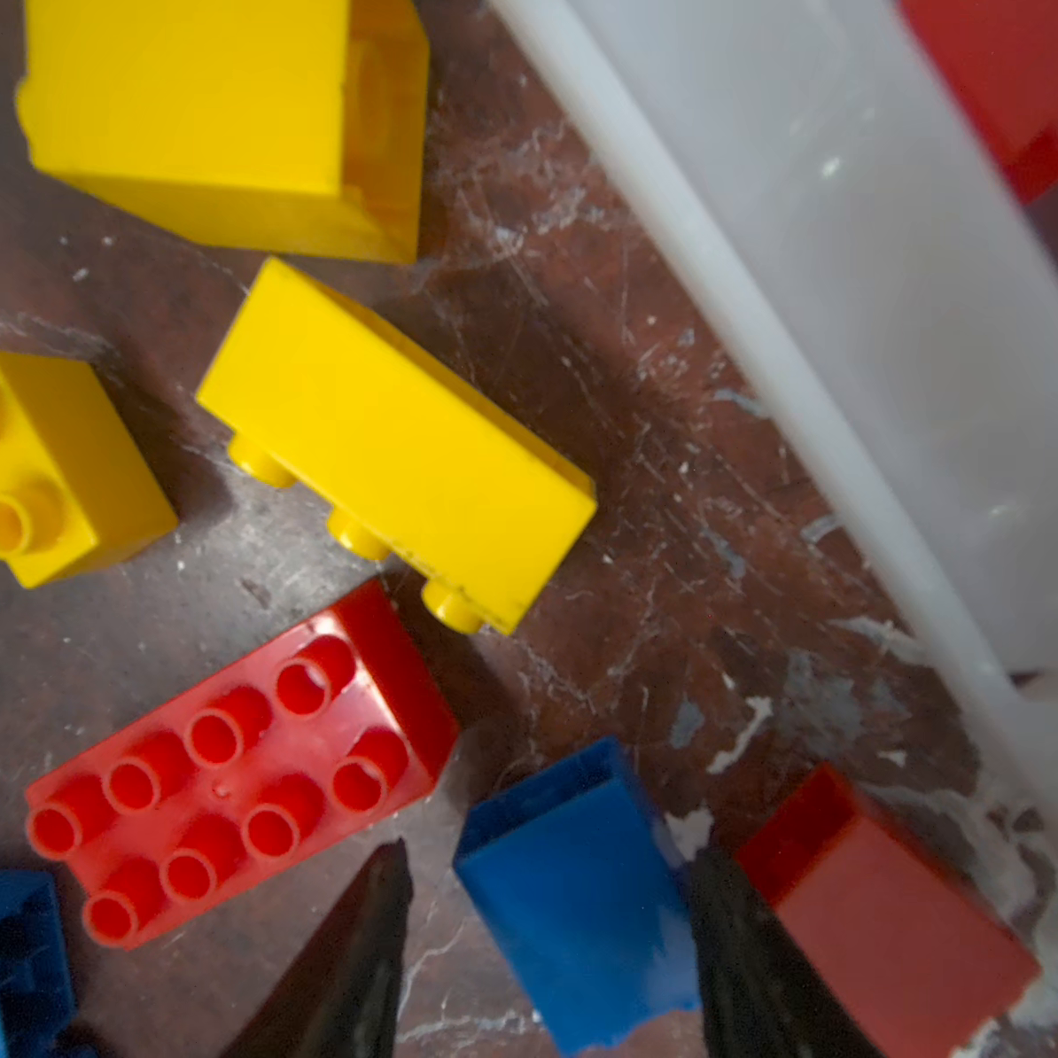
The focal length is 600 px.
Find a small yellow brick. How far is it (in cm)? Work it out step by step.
Pixel: (346, 413)
Endpoints: (230, 330), (550, 575)
Apparent size = √((550 - 230)² + (575 - 330)²) = 403 px
Physical size ≈ 4.8 cm
Depth = focal length · physical size / apparent size = 600 · 4.8 / 403 = 7.1 cm
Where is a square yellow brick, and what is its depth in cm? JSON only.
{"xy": [22, 424], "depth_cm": 9.1}
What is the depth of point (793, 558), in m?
0.102
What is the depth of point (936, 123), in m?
0.051
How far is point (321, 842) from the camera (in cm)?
9.7
